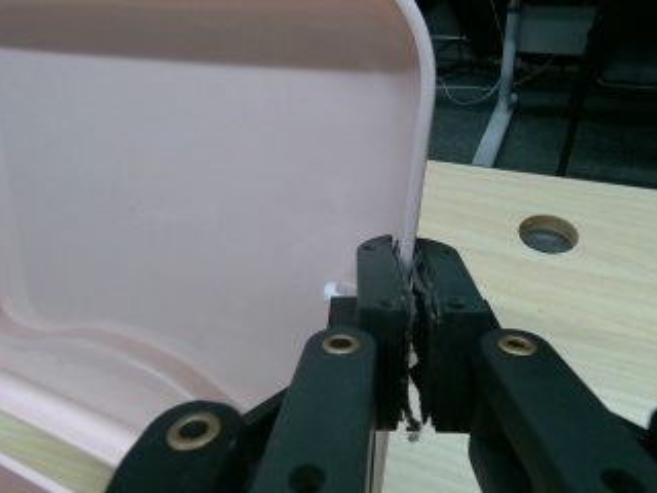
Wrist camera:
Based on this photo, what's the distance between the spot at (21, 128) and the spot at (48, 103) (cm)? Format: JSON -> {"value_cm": 2.0}
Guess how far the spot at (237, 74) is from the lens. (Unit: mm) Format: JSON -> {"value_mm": 154}
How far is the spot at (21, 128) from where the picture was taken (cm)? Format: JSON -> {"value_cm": 20.4}
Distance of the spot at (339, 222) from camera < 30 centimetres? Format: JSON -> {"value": true}
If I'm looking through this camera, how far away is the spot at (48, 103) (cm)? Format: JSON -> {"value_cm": 19.5}
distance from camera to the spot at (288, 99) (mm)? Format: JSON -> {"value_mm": 146}
